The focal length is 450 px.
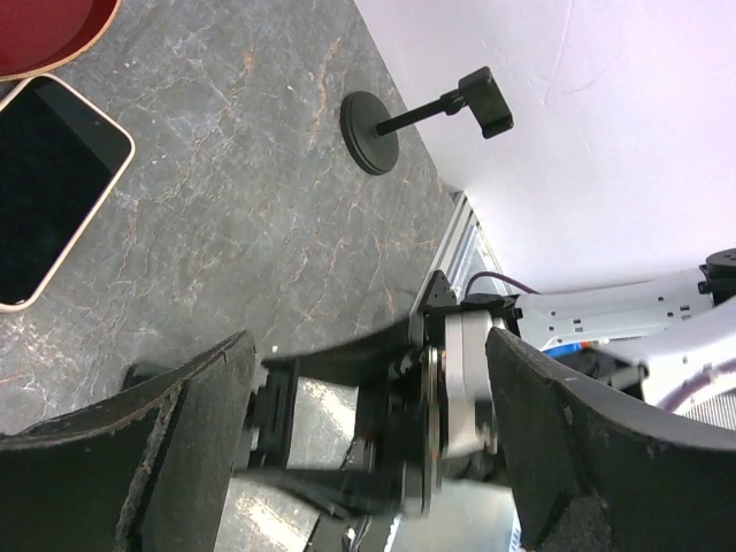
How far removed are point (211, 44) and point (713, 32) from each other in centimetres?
60.2

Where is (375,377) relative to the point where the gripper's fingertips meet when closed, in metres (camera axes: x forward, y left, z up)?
(0.179, -0.002, -0.054)

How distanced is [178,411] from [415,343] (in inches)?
8.46

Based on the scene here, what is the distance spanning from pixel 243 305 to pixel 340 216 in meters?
0.184

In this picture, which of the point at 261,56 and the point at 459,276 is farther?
the point at 459,276

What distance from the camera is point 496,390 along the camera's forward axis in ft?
0.436

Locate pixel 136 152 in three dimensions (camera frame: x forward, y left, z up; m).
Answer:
(0.349, 0.186, 0.098)

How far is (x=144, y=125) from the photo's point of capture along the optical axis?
356 millimetres

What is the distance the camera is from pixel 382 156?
1.989ft

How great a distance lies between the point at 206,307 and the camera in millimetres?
379

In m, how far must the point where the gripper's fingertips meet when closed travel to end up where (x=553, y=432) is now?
0.071

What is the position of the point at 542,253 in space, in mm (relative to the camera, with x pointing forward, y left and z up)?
(883, -329, 47)

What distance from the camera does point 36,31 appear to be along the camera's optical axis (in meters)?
0.299

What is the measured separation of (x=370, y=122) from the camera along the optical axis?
0.595 m

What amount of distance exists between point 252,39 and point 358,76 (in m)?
0.186

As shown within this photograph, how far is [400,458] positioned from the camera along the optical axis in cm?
25.2

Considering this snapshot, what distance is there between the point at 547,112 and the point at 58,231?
662 millimetres

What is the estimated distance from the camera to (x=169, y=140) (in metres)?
0.373

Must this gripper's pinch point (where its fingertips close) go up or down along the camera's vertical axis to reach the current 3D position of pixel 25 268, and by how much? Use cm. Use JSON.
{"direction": "up", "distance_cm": 2.4}

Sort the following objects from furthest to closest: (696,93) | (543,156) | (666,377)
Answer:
(543,156)
(696,93)
(666,377)

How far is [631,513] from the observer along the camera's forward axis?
65 mm

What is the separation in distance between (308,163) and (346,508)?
36.0cm

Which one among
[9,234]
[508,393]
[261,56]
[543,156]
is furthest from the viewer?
[543,156]

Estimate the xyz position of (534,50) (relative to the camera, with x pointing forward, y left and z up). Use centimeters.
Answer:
(64.0, -22.8, 32.6)

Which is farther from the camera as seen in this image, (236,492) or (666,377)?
(236,492)

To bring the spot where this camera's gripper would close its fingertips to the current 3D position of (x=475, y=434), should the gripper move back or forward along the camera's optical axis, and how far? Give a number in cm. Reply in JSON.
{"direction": "forward", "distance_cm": 10.3}

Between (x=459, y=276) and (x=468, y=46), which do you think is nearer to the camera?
(x=468, y=46)
